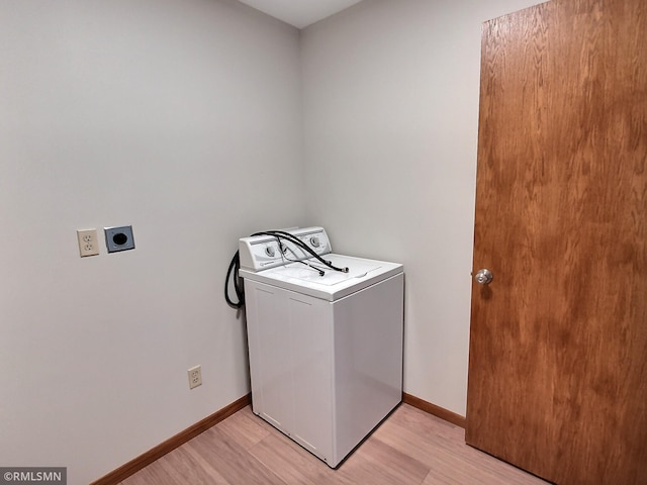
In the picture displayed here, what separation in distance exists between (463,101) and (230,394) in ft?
6.57

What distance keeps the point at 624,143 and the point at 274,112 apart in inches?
66.3

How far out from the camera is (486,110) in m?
1.40

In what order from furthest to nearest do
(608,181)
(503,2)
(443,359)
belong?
(443,359) → (503,2) → (608,181)

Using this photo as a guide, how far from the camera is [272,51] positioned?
2.02 metres

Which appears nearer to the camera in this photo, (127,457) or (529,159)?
(529,159)

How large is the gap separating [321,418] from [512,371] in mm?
880

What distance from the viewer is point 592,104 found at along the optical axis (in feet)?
3.87

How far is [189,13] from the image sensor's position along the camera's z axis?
5.32 ft

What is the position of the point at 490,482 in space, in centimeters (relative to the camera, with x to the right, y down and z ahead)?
(73, 104, 146)

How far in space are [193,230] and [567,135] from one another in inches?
65.7

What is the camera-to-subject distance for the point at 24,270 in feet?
4.08

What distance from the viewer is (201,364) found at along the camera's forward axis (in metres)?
1.81

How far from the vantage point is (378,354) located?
1.75 m

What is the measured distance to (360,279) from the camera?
1.61m

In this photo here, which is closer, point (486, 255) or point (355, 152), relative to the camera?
point (486, 255)

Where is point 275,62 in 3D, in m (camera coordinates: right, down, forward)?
(-0.29, -1.10, 2.04)

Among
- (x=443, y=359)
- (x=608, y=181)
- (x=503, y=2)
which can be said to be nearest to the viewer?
(x=608, y=181)

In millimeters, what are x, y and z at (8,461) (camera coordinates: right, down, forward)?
(-1182, 822, 1265)

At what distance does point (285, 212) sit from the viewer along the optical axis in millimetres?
2203

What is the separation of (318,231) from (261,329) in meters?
0.71

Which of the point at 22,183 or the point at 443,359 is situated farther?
the point at 443,359

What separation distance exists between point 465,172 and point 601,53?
621 millimetres
